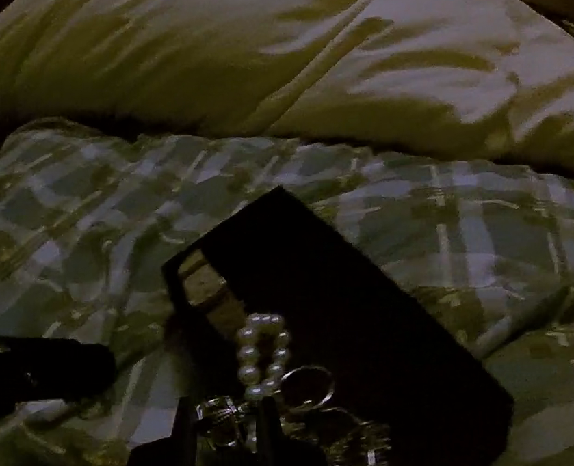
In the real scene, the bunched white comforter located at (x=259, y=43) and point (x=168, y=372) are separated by 0.446 m, point to point.
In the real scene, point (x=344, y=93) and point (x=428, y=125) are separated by 0.105 m, point to point.
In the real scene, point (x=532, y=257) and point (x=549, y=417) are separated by 0.145 m, point to point.
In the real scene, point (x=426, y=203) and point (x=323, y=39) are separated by 0.346 m, point to point.
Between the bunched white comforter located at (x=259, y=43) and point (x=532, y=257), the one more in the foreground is point (x=532, y=257).
